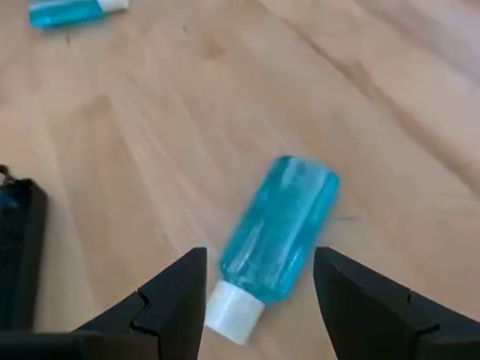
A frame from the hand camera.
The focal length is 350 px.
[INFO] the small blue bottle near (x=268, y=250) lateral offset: Right 0.008 m
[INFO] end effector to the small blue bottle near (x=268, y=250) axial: 0.039 m
